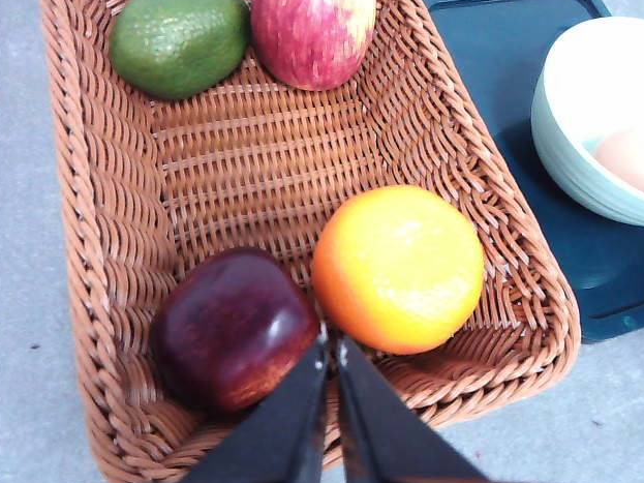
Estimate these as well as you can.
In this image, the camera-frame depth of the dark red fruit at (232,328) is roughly 7 in.
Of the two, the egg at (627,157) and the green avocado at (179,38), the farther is the egg.
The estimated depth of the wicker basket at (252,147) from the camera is 11 in.
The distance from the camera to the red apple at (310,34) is 10 in.
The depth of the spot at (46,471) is 8 in.
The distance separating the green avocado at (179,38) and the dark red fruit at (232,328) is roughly 6 in.
